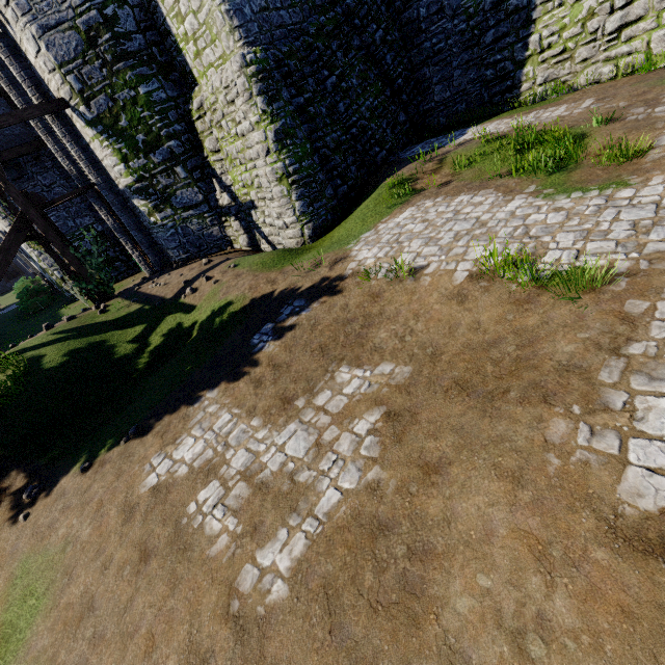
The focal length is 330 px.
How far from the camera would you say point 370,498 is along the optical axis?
3.71 meters

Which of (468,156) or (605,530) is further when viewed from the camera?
(468,156)

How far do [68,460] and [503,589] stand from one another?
328 inches

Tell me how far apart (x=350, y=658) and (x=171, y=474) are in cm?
385

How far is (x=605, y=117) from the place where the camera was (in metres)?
7.93

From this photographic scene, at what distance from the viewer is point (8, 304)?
3553cm

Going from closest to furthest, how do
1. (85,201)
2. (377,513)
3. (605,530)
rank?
(605,530) → (377,513) → (85,201)

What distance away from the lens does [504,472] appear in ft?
10.00

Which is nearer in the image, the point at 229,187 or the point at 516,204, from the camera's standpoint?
the point at 516,204

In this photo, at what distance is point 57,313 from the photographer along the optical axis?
71.3 ft

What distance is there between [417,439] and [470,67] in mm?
15226

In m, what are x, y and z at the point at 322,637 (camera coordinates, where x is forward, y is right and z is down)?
(2.90, -0.09, 2.66)

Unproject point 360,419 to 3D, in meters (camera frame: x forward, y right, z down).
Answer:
(4.73, 0.39, 1.23)

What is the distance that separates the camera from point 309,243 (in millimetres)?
11555

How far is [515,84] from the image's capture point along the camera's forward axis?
12109mm

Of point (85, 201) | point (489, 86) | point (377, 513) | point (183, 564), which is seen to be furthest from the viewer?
point (85, 201)

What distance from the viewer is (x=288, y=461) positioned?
463 centimetres

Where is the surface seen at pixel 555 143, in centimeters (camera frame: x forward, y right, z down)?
(770, 516, -437)

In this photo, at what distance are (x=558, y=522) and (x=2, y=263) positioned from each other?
18.4 m

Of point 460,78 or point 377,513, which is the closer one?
point 377,513

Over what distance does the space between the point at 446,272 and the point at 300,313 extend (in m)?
3.21

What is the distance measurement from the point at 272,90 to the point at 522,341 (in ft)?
33.8

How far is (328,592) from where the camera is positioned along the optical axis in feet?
10.3
